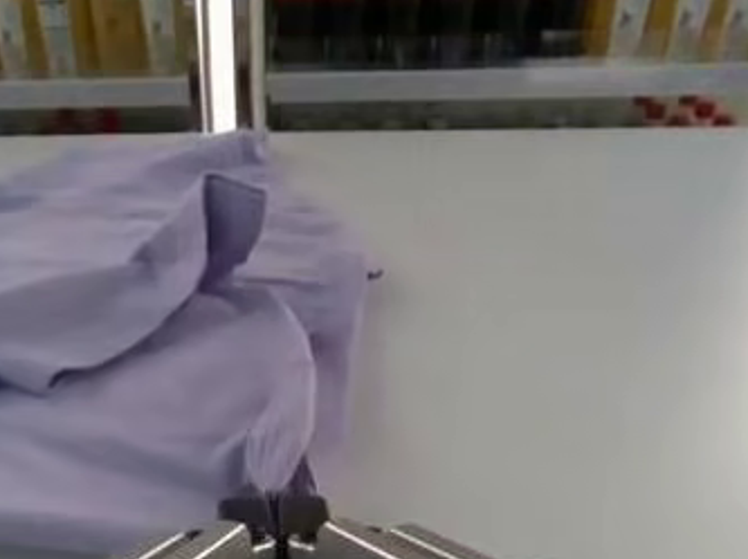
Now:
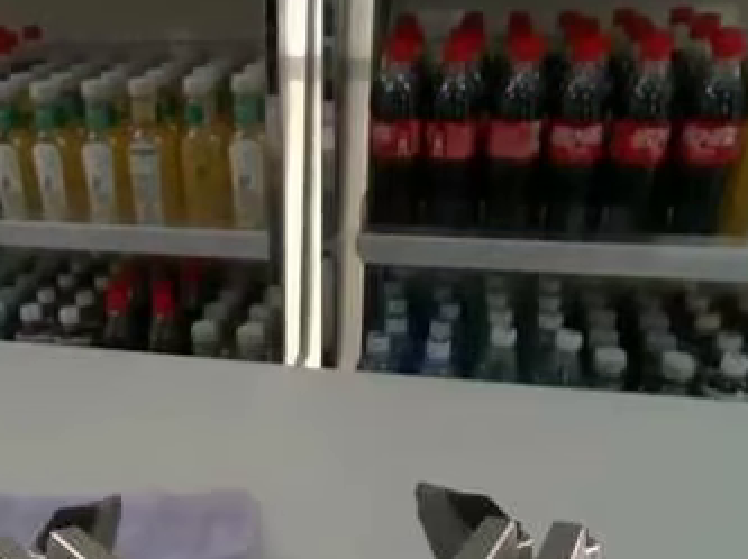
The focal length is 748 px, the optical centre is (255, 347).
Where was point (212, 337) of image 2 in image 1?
hidden
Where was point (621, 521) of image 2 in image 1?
[536, 199]
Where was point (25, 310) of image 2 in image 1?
out of view
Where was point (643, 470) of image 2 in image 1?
[547, 171]
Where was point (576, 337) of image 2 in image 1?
hidden
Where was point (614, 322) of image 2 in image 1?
hidden
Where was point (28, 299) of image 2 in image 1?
out of view
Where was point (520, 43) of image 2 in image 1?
out of view
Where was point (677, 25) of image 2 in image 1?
out of view
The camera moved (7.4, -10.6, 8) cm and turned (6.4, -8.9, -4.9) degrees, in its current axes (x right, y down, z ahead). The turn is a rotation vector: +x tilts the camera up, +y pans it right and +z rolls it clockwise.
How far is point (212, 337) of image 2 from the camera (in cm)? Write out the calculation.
Match in image 1: hidden, so can't triangulate
Estimated depth: about 108.7 cm
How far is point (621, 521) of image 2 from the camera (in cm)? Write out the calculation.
Match in image 1: (536, 199)
Lens distortion: small
With the camera's turn undone = (536, 199) rotated by (-6.4, 8.9, 4.9) degrees = (682, 308)
Disparity in y = 308 - 521 = -213 px
Pixels from centre = 308 - 347 = -39 px
Depth = (focal length * move down - pixels from centre * move ahead) / disparity = (748 * (-10.6) - (-39) * 8) / (-213) = (-7928.8 - (-312)) / (-213) = -7616.8 / (-213) = 35.8 cm
